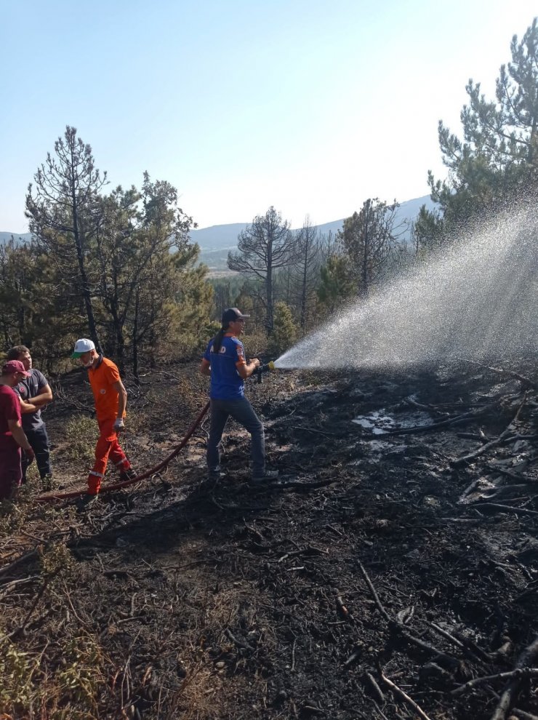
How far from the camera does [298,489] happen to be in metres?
4.88

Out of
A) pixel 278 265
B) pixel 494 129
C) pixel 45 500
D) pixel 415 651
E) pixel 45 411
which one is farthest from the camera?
pixel 278 265

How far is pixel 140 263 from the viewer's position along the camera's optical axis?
507 inches

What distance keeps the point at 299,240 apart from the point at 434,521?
77.0 ft

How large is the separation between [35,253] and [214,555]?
14.2m

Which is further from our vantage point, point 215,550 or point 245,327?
point 245,327

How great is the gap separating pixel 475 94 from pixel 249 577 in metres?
15.9

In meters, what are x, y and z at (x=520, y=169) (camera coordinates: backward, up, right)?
(-12.11, 5.31, 7.02)

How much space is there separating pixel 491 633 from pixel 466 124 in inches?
610

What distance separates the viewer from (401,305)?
12.6 metres

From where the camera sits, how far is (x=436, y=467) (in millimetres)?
5090

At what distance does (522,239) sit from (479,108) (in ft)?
21.3

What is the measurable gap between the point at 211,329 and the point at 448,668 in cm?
1804

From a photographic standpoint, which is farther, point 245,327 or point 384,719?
point 245,327

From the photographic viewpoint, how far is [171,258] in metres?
15.7

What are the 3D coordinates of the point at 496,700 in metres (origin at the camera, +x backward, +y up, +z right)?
(-2.24, -1.75, 1.17)

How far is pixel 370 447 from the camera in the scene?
594 centimetres

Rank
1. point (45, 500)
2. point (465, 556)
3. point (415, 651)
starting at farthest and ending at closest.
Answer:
point (45, 500)
point (465, 556)
point (415, 651)

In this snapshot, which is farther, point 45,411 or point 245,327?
point 245,327

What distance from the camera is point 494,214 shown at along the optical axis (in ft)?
37.5

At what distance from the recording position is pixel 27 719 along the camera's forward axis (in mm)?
2188

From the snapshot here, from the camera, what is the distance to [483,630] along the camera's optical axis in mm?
2742

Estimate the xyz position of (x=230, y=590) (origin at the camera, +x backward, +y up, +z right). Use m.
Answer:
(-3.24, -1.72, -0.29)
